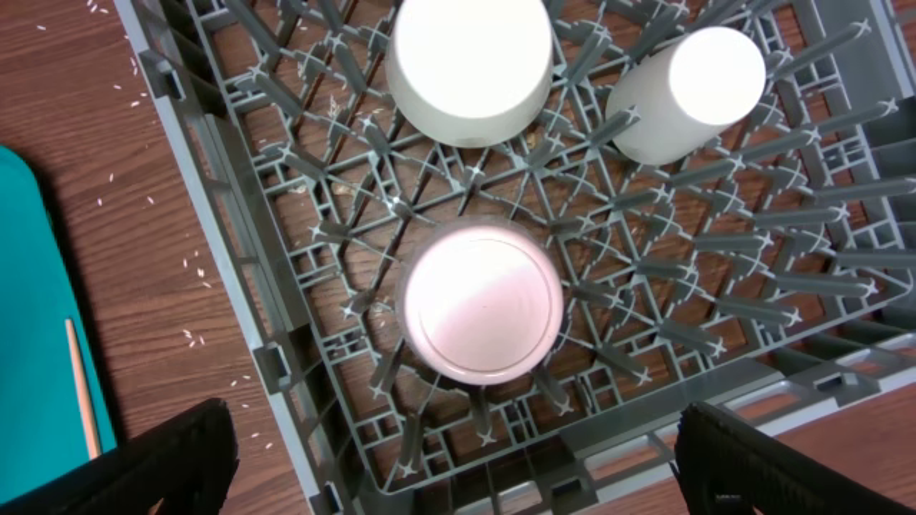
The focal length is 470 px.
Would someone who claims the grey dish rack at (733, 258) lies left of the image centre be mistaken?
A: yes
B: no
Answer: A
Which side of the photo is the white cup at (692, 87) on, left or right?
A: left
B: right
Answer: B
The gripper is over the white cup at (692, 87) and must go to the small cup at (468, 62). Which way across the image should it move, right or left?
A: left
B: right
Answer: A
